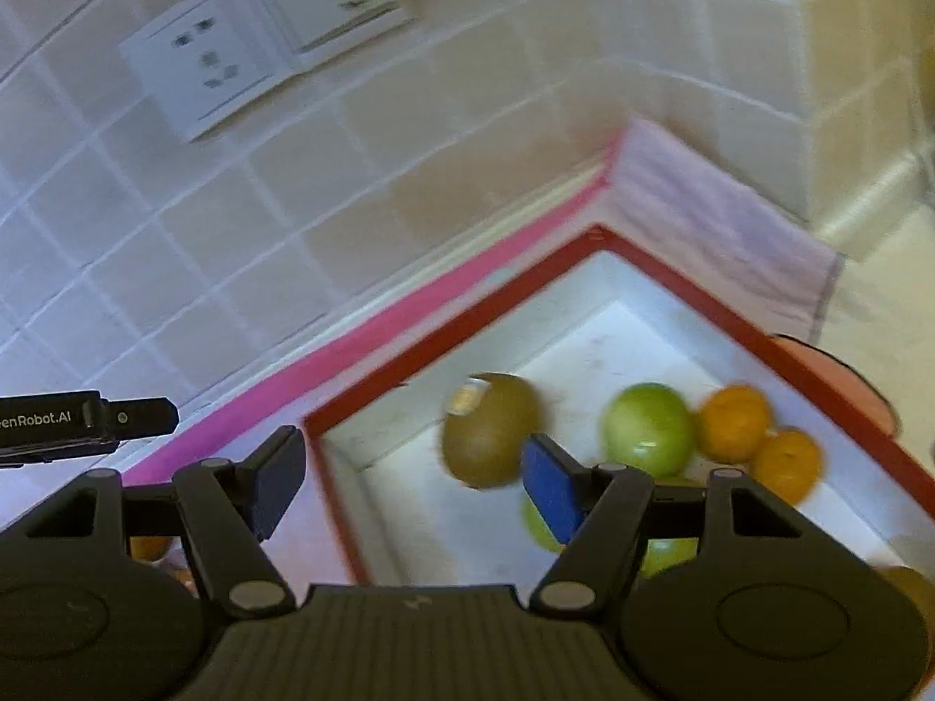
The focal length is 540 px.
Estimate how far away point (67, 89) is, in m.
0.276
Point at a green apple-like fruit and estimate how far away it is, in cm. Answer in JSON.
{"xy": [646, 423], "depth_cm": 23.3}
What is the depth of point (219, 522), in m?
0.072
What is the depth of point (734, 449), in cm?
22.2
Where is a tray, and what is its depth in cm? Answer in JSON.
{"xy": [599, 317], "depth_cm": 34.5}
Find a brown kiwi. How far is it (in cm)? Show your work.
Location: (493, 413)
Opposite edges: (461, 481), (517, 377)
Size in the image = √((517 − 461)² + (481 − 377)²) = 118 px
Real size ≈ 6.4 cm
Depth = focal length × real size ÷ size in the image = 540 × 6.4 ÷ 118 = 29.3 cm
